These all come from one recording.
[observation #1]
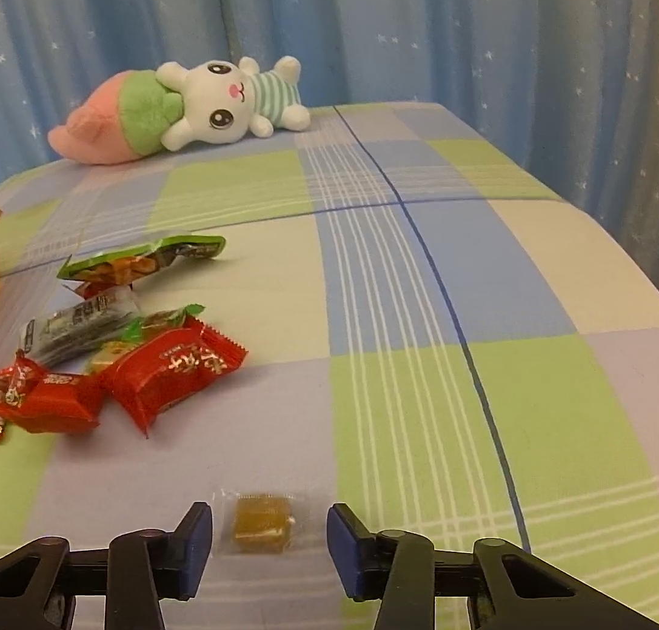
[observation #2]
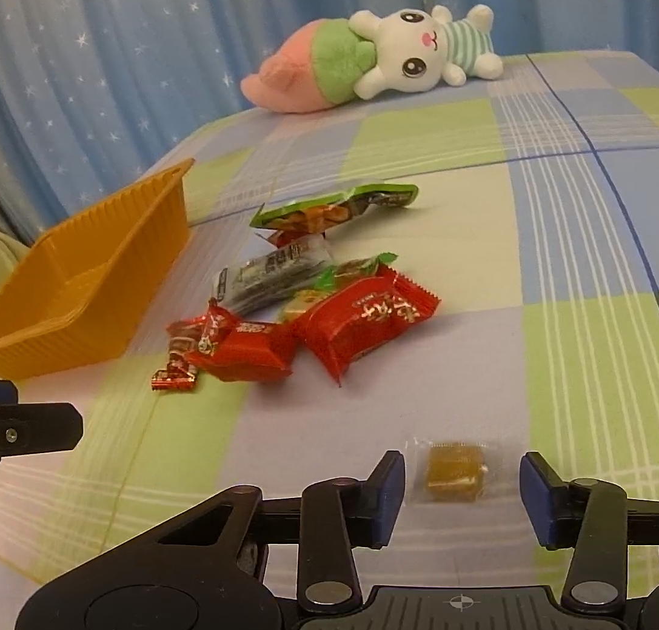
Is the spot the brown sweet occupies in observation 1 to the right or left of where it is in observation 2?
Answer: Left.
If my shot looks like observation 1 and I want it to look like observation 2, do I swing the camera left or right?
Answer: Left.
